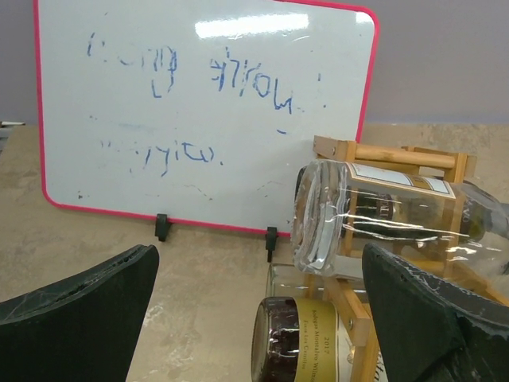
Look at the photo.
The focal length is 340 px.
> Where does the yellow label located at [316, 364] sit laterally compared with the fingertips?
Right: 1.4 inches
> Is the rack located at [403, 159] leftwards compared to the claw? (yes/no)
No
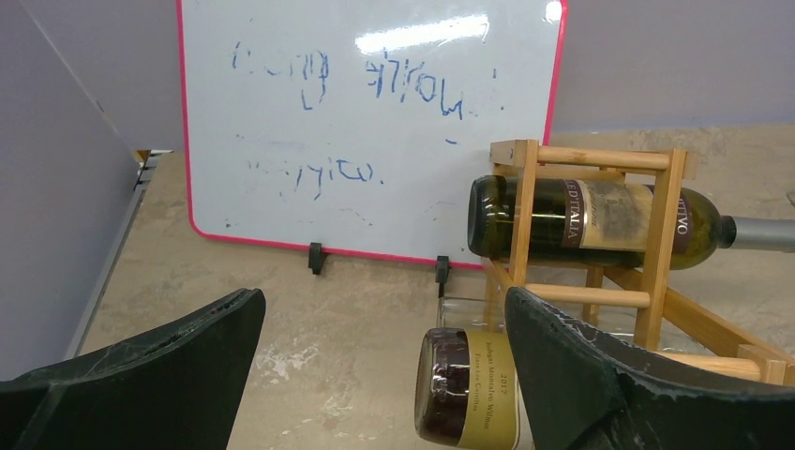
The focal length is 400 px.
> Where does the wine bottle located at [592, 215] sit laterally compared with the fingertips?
Right: 6.3 inches
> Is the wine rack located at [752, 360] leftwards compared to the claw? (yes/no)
No
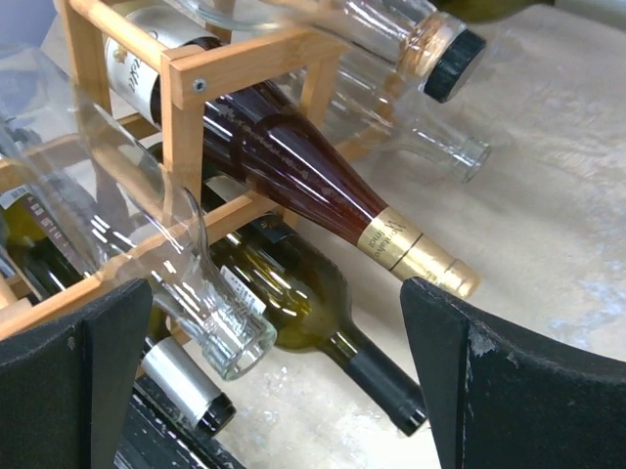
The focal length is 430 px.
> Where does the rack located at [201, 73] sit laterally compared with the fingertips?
Left: 1.3 inches
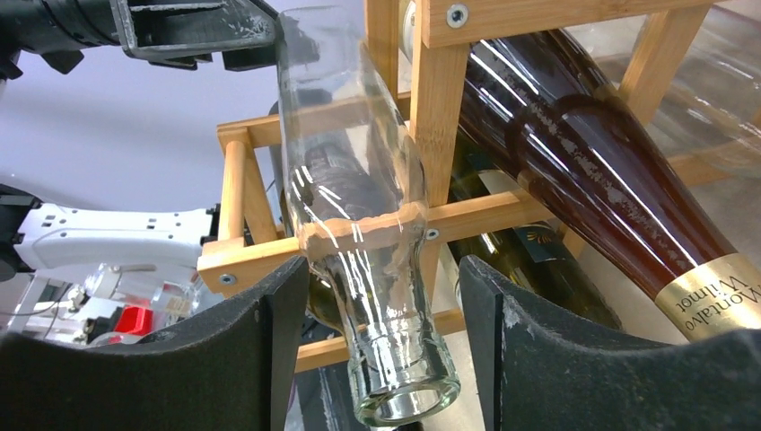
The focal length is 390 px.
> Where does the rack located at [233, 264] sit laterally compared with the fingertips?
Left: 2.8 inches
